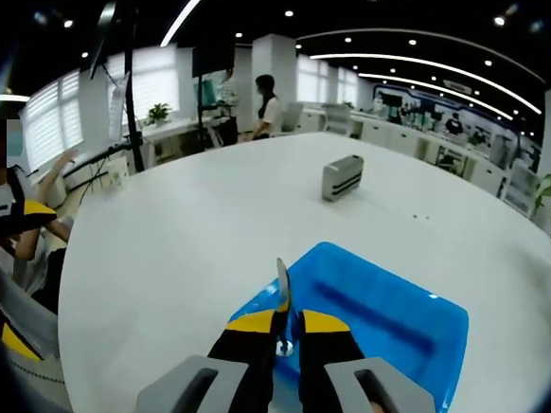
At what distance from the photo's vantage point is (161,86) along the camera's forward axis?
2966 millimetres

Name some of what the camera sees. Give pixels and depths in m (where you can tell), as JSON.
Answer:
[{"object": "container", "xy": [398, 323], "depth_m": 0.143}, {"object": "thin metal tweezers", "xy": [281, 285]}]

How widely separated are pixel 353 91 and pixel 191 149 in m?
5.35

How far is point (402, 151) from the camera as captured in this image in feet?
6.48

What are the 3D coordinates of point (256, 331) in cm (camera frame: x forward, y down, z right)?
(7.5, 5.4, -0.9)

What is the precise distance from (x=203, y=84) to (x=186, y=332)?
1.78 m

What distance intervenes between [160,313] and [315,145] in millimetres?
737

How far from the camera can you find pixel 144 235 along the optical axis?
0.910 ft

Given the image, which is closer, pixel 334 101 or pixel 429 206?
pixel 429 206

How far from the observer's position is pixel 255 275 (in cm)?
21.9

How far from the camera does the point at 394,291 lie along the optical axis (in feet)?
0.47

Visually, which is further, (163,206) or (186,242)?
(163,206)

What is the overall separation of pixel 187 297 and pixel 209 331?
0.05 meters

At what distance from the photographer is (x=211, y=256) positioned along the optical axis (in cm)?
24.5

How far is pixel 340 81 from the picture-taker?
4.90m

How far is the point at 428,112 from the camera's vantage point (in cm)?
335.0

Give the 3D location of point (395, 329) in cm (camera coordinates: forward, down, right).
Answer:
(14.1, 11.8, 11.4)

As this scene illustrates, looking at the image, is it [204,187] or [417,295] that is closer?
[417,295]
